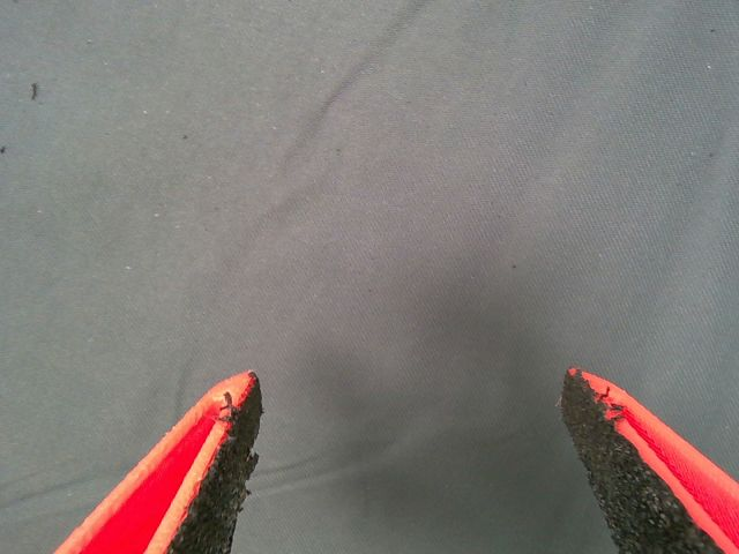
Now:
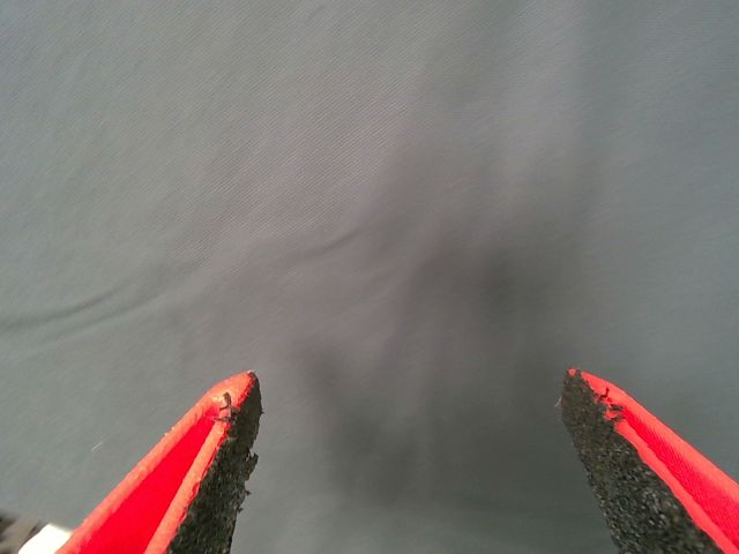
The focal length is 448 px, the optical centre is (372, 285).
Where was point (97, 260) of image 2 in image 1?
[298, 435]
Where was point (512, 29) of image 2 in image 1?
[653, 289]
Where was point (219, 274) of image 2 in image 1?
[397, 453]
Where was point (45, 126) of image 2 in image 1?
[278, 332]
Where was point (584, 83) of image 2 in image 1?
[706, 331]
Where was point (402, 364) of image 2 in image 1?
[537, 535]
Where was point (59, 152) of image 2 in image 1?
[284, 352]
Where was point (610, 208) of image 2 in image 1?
[720, 424]
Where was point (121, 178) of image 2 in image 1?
[331, 375]
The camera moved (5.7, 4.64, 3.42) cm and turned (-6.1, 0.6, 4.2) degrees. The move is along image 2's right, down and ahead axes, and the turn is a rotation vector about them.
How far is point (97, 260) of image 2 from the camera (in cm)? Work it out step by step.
In image 1: (298, 435)
Lens distortion: small
With the camera's turn undone = (298, 435) rotated by (6.1, -0.6, -4.2) degrees = (305, 389)
Disparity in x = 305 - 97 = 208 px
Pixels from centre = 305 - 372 = -67 px
Depth = (focal length * move right - pixels from centre * move ahead) / disparity = (448 * 5.7 - (-67) * 3.42) / 208 = (2553.6 - (-229.14)) / 208 = 2782.74 / 208 = 13.4 cm
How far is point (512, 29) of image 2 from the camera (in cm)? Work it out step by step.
In image 1: (653, 289)
Lens distortion: small
With the camera's turn undone = (653, 289) rotated by (6.1, -0.6, -4.2) degrees = (646, 221)
Disparity in y = 221 - 29 = 192 px
Pixels from centre = 221 - 285 = -64 px
Depth = (focal length * move down - pixels from centre * move ahead) / disparity = (448 * 4.64 - (-64) * 3.42) / 192 = (2078.72 - (-218.88)) / 192 = 2297.6 / 192 = 12.0 cm
